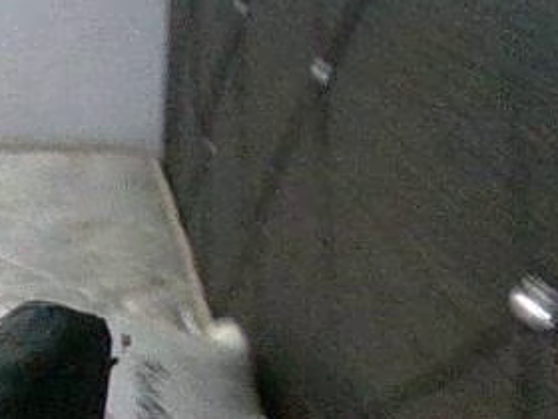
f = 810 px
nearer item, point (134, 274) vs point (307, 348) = point (307, 348)
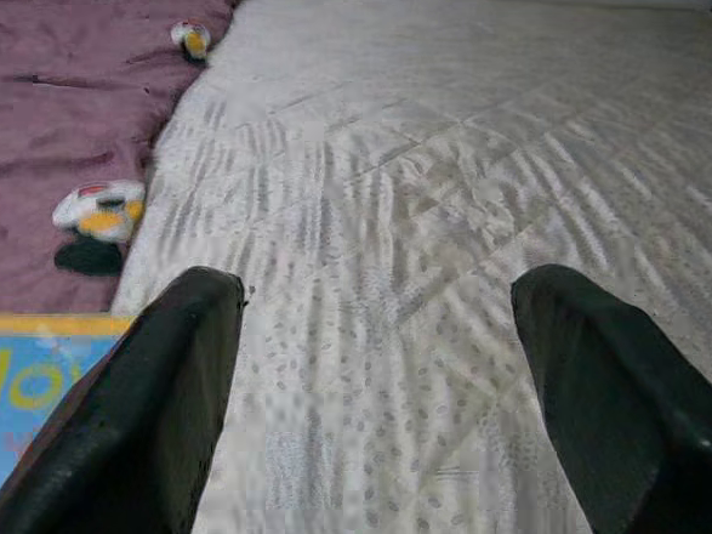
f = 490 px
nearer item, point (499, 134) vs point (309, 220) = point (309, 220)
